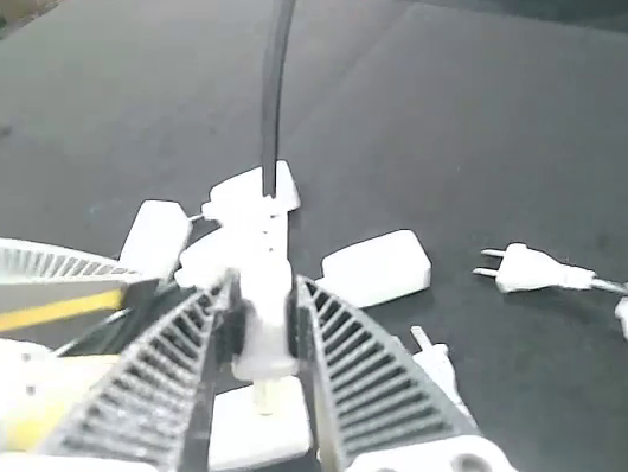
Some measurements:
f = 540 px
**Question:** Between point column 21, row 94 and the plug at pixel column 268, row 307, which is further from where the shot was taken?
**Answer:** point column 21, row 94

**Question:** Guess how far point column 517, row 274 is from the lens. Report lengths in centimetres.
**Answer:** approximately 27.7 centimetres

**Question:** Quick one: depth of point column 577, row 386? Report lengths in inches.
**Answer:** approximately 9.7 inches

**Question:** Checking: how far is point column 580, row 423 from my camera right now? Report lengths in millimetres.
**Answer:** approximately 235 millimetres

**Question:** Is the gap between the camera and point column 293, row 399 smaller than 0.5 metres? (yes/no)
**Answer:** yes

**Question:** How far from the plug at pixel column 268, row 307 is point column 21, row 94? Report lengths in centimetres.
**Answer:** approximately 52.1 centimetres

